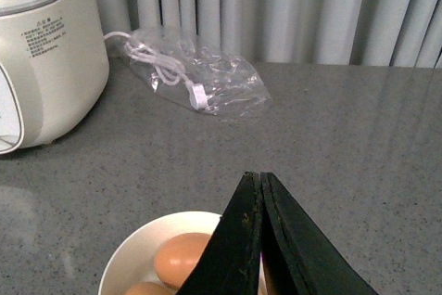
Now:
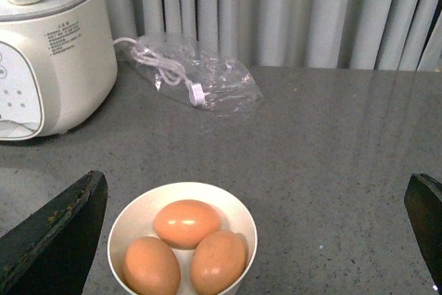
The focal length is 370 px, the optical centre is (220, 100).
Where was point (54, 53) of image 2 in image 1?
[33, 55]
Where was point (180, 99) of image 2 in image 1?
[179, 102]
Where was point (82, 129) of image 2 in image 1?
[69, 138]
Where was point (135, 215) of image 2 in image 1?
[131, 254]
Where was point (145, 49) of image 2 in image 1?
[140, 45]
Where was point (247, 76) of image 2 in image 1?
[254, 76]
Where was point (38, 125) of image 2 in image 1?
[17, 138]
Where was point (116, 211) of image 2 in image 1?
[109, 242]
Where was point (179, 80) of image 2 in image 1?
[178, 79]
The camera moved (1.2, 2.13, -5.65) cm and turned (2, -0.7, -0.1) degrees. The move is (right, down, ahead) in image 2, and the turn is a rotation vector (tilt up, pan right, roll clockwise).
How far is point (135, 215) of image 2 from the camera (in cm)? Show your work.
Same point in image 1: (131, 254)
Lens distortion: small
Without the rotation = (131, 254) rotated by (-2, 0.7, 0.1) degrees = (134, 269)
Shift in y = 269 − 215 = 54 px
Pixels from centre = 269 − 100 = 169 px
Depth = (focal length × move down − pixels from centre × move ahead) / shift = (370 × 2.13 − 169 × (-5.65)) / 54 = (788.1 − (-954.85)) / 54 = 1742.95 / 54 = 32.3 cm
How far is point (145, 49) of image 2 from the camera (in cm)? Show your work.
Same point in image 1: (140, 45)
Lens distortion: small
Without the rotation = (140, 45) rotated by (-2, 0.7, 0.1) degrees = (145, 58)
Shift in y = 58 − 49 = 9 px, too small to triangulate
Estimated depth ≈ 65.7 cm
